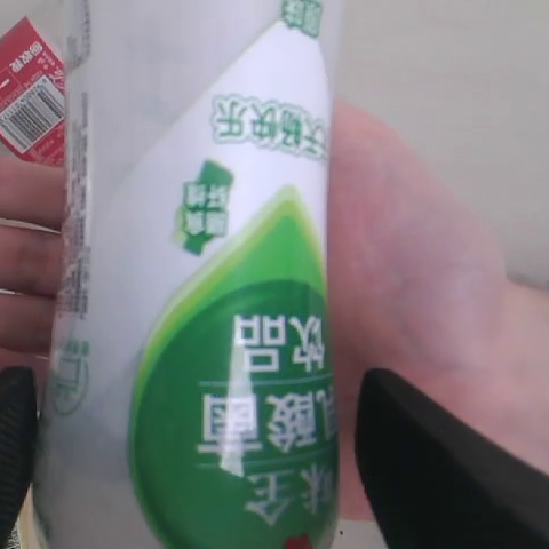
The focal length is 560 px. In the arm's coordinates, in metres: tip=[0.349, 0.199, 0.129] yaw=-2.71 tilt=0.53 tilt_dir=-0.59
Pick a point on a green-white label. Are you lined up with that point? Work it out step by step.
Green-white label: at (209, 287)
Spot straight below the gripper: (203, 410)
Gap right in the picture ≈ 0.009 m
Gap up in the picture ≈ 0.025 m
Picture right, in the arm's axes = (cos(yaw), sin(yaw)) = (cos(-2.71), sin(-2.71)) = (-0.908, -0.418)
Picture up, in the arm's axes = (-sin(yaw), cos(yaw)) = (0.418, -0.908)
Move = gap right · picture right + gap up · picture up = 0.009 · (-0.908, -0.418) + 0.025 · (0.418, -0.908) = (0.002, -0.026) m
Goal = tip + move = (0.349, 0.199) + (0.002, -0.026) = (0.351, 0.173) m
Length of the move = √(0.002² + (-0.026)²) = 0.026 m
Lined up (within 0.02 m)? 0.026 ≥ 0.02, so no
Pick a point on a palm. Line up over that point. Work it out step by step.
Palm: at (415, 263)
Spot straight below the gripper: (203, 410)
Gap right in the picture ≈ 0.046 m
Gap up in the picture ≈ 0.033 m
Picture right, in the arm's axes = (cos(yaw), sin(yaw)) = (cos(-2.71), sin(-2.71)) = (-0.908, -0.418)
Picture up, in the arm's axes = (-sin(yaw), cos(yaw)) = (0.418, -0.908)
Move = gap right · picture right + gap up · picture up = 0.046 · (-0.908, -0.418) + 0.033 · (0.418, -0.908) = (-0.028, -0.049) m
Goal = tip + move = (0.349, 0.199) + (-0.028, -0.049) = (0.321, 0.150) m
Length of the move = √((-0.028)² + (-0.049)²) = 0.056 m
Already lined up (within 0.02 m)? 0.056 ≥ 0.02, so no
